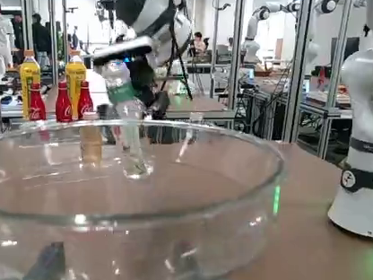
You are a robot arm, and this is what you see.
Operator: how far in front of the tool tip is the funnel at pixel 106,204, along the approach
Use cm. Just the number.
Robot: 2.6
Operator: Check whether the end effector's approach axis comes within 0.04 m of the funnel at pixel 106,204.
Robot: Yes.
